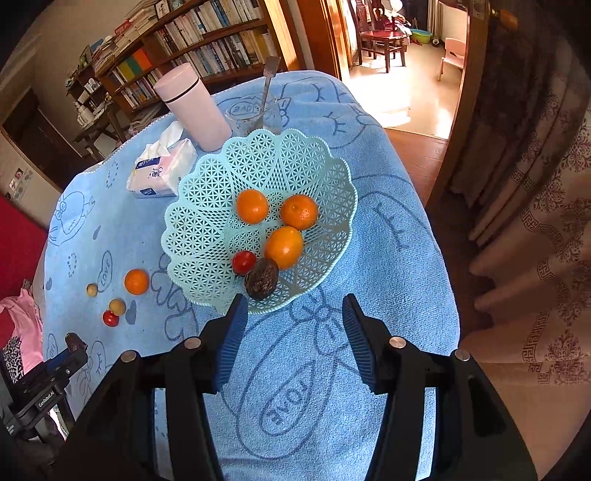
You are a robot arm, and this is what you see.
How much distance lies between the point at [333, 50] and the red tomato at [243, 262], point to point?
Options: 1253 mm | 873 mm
1253 mm
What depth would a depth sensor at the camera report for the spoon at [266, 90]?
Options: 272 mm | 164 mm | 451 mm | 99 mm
272 mm
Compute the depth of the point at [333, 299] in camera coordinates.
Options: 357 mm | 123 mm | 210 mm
210 mm
